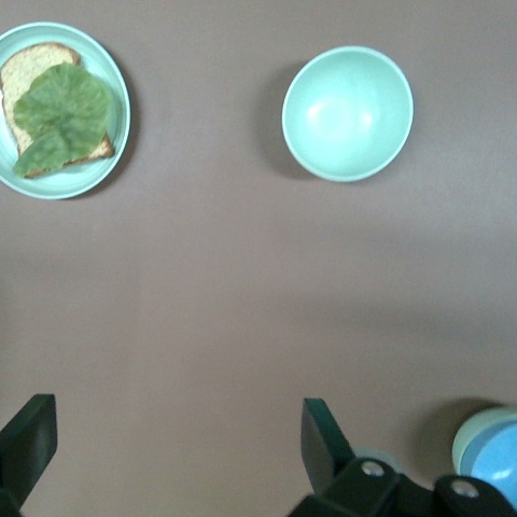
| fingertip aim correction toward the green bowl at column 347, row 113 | right 173 millimetres; up 206 millimetres |
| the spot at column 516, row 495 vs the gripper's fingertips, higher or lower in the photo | lower |
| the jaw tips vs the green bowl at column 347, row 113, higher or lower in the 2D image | lower |
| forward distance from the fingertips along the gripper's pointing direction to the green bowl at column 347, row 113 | 335 millimetres |
